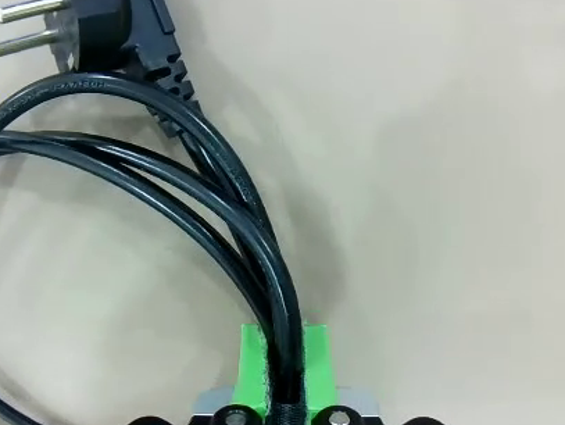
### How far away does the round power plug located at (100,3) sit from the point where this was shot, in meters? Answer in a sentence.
The round power plug located at (100,3) is at a depth of 0.121 meters.

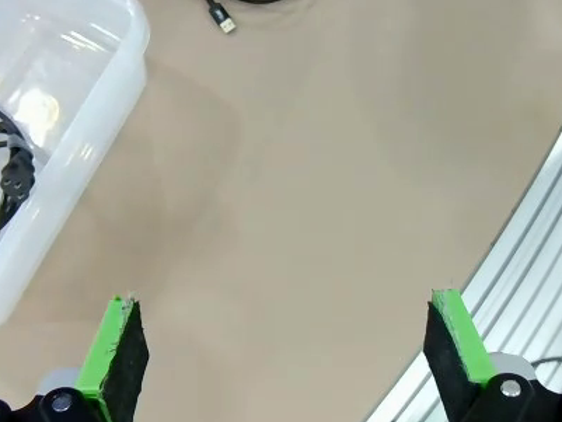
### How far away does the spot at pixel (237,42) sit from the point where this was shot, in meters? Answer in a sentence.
The spot at pixel (237,42) is at a depth of 0.489 meters.

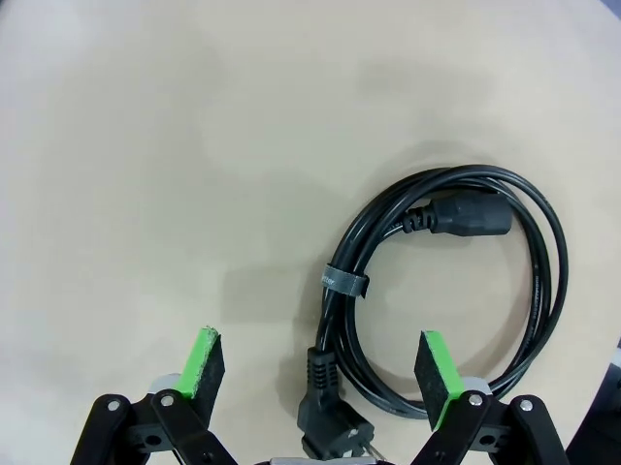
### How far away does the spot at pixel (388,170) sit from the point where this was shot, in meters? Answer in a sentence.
The spot at pixel (388,170) is at a depth of 0.180 meters.

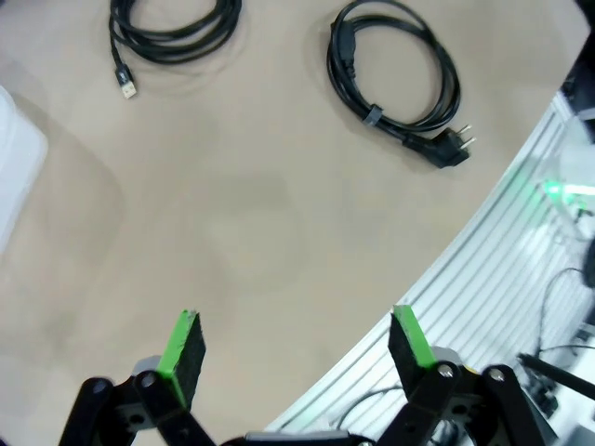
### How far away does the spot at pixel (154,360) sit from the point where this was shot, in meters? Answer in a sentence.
The spot at pixel (154,360) is at a depth of 0.107 meters.

